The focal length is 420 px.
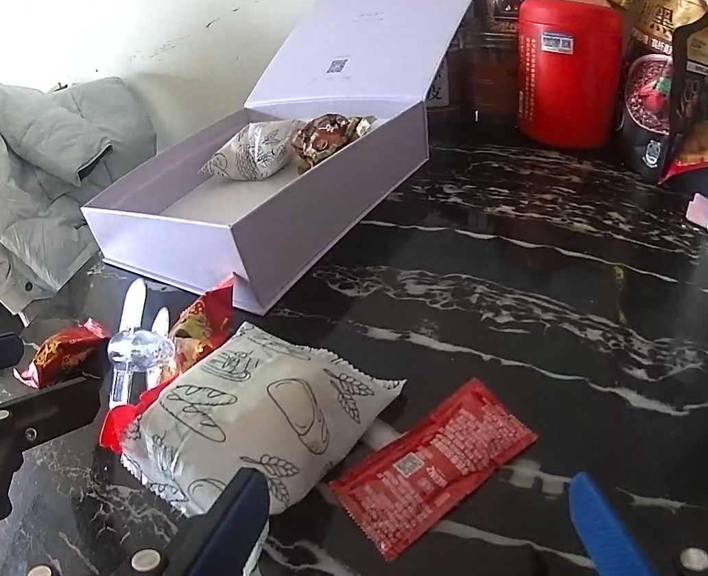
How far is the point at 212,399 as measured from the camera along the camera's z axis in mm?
141

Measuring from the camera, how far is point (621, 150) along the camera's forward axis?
33.7 centimetres

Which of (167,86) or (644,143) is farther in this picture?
(167,86)

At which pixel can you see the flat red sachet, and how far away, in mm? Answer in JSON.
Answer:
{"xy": [433, 461], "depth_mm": 146}

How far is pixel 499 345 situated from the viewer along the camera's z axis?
19.2 cm

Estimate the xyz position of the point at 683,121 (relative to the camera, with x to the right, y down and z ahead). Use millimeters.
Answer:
(280, -166, 270)

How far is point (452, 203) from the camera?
303 mm

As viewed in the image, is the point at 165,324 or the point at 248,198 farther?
the point at 248,198

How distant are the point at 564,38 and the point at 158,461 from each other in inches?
16.24

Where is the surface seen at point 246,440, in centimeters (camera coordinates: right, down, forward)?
(-3.6, 4.8, 12.9)

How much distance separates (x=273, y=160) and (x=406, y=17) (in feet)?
0.700

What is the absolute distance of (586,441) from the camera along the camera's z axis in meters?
0.143

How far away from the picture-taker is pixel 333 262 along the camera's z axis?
0.882 ft

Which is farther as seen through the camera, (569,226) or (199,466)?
(569,226)

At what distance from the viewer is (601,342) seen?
180 millimetres

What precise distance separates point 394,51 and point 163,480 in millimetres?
398

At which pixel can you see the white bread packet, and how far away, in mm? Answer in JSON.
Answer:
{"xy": [258, 423], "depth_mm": 135}

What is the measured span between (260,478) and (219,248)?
0.149m

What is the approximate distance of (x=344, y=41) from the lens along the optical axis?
1.342ft
